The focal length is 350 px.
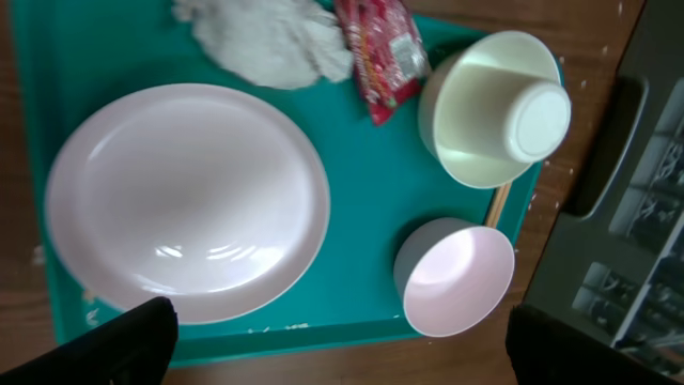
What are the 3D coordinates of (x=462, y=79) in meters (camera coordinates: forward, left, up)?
(0.256, -0.088, 0.084)

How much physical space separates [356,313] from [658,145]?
0.336 metres

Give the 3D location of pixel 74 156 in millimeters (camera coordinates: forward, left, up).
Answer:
(215, 168, 23)

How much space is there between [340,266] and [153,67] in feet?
0.728

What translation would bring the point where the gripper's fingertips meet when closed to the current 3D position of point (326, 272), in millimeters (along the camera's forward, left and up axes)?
(234, 15, -41)

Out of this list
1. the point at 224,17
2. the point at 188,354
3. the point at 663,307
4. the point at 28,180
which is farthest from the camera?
the point at 663,307

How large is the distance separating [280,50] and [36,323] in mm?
274

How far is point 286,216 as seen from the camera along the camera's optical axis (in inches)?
11.36

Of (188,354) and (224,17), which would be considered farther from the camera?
(188,354)

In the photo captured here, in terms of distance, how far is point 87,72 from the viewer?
21.5cm

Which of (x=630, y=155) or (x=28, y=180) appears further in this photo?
(x=630, y=155)

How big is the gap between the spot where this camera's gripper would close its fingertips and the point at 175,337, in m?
0.047

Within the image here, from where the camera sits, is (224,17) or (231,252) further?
(231,252)

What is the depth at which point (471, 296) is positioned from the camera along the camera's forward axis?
0.358 meters

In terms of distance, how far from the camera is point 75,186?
0.733 ft

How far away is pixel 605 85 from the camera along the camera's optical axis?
36.3 centimetres

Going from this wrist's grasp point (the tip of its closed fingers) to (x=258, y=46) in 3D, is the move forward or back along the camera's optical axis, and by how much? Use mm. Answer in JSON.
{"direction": "forward", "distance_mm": 120}

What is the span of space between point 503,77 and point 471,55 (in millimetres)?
29

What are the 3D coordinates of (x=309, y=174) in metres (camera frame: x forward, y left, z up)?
(0.275, 0.027, 0.015)

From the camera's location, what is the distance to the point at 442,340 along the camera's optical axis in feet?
1.386

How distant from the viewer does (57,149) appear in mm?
222

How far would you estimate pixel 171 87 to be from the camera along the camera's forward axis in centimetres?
22.0

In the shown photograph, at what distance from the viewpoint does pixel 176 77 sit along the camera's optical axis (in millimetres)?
232

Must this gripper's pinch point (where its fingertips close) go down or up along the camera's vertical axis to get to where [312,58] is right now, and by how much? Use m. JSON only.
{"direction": "up", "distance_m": 0.125}

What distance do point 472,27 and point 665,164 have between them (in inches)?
8.87

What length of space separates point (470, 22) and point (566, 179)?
219 mm

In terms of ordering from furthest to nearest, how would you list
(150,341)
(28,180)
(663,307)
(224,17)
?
(663,307) → (28,180) → (224,17) → (150,341)
